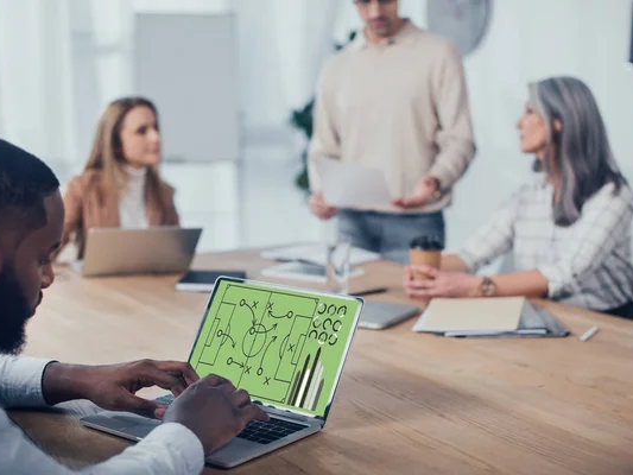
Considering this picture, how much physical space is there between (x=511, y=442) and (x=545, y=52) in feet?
10.1

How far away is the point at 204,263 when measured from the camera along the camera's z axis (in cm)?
270

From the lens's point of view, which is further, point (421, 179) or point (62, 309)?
point (421, 179)

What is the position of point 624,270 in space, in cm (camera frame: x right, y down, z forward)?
(87, 9, 245)

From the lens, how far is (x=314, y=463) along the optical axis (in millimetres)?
1163

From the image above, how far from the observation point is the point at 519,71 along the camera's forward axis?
4119 millimetres

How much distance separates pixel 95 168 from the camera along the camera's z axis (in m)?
3.01

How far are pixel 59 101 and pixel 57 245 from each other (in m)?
3.42

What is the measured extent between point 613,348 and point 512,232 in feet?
3.20

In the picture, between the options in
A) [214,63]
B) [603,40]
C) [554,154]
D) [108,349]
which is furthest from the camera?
[214,63]

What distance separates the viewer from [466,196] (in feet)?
14.7

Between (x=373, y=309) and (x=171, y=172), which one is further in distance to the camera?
(x=171, y=172)

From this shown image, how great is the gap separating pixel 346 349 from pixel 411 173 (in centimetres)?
214

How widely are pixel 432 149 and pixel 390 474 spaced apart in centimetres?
237

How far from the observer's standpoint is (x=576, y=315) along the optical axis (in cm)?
200

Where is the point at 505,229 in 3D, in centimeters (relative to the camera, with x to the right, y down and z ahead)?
(58, -2, 267)

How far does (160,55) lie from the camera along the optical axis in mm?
4341

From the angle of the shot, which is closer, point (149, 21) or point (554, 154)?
point (554, 154)

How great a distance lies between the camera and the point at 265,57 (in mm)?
4924

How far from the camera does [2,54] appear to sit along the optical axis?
415 cm

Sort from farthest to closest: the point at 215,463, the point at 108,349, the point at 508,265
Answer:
the point at 508,265 → the point at 108,349 → the point at 215,463

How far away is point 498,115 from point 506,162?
0.23 m

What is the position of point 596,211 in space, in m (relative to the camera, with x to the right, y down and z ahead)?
(0.77, -0.07, 2.37)
